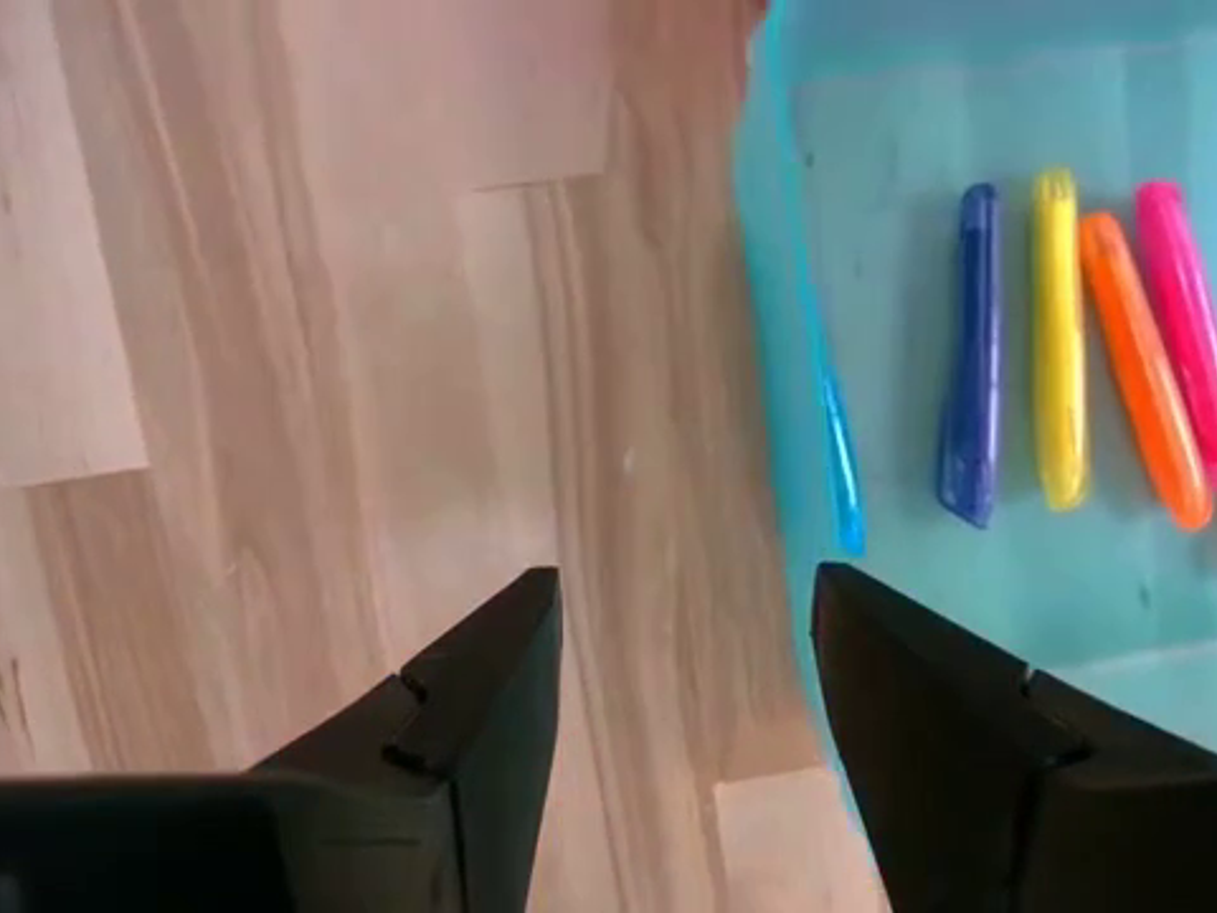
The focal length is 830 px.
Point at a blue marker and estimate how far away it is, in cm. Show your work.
Location: (967, 457)
Endpoints: (964, 517), (985, 186)
Apparent span = sqrt((985 - 964)**2 + (517 - 186)**2) = 332 px
Real span ~ 8.5 cm
Distance = focal length * real span / apparent span = 830 * 8.5 / 332 = 21.2 cm
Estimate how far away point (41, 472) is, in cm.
20.5
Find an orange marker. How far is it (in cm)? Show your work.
Location: (1142, 366)
Endpoints: (1095, 213), (1194, 531)
Apparent span = sqrt((1194 - 1095)**2 + (531 - 213)**2) = 333 px
Real span ~ 8.9 cm
Distance = focal length * real span / apparent span = 830 * 8.9 / 333 = 22.2 cm
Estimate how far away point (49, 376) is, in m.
0.203
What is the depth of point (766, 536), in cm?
22.2
